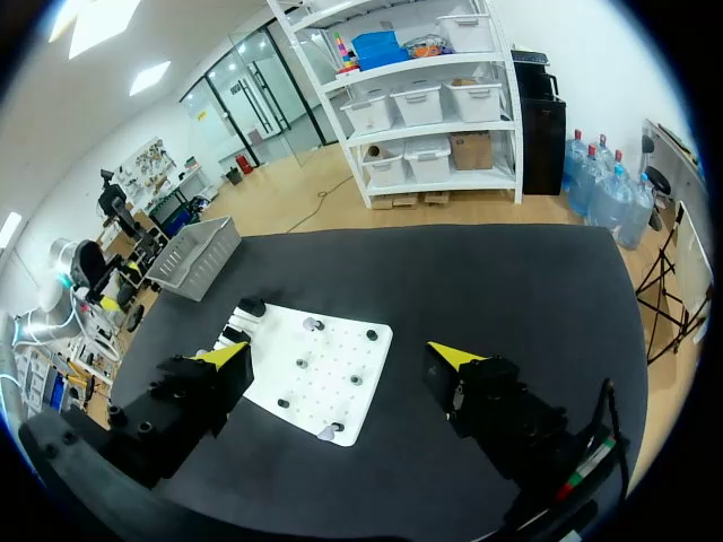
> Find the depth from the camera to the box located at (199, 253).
19.2 in.
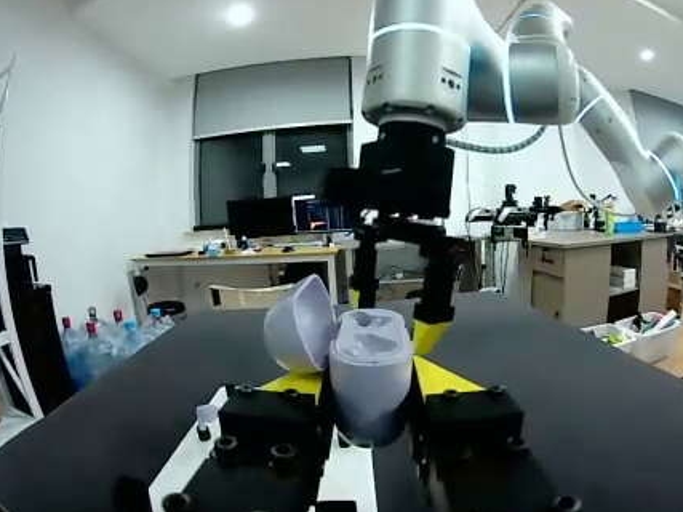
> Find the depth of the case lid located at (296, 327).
4.0 in.
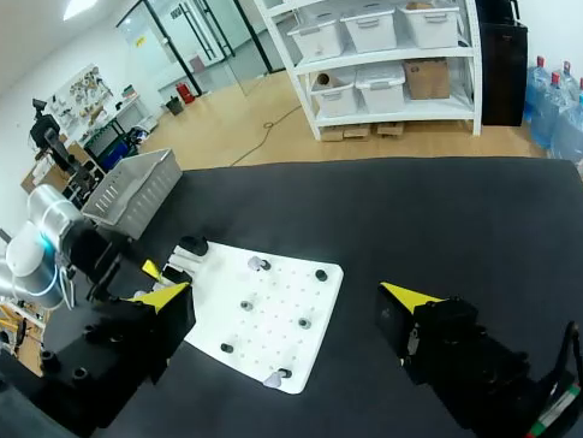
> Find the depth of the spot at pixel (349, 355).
9.0 in.
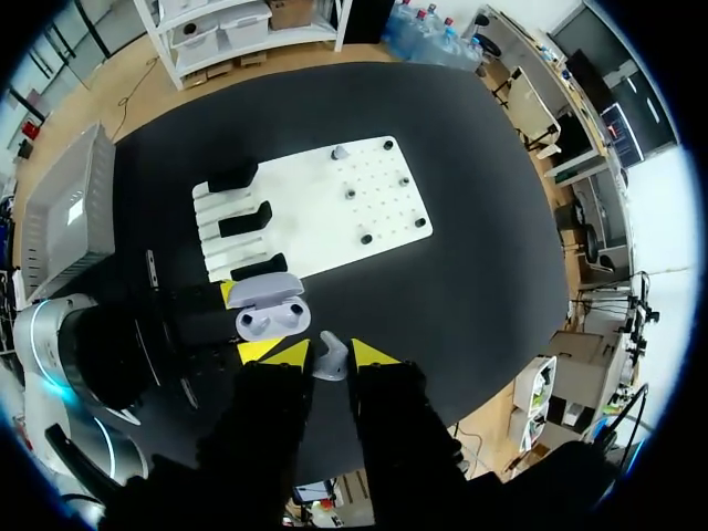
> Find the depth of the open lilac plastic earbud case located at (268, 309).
5.5 in.
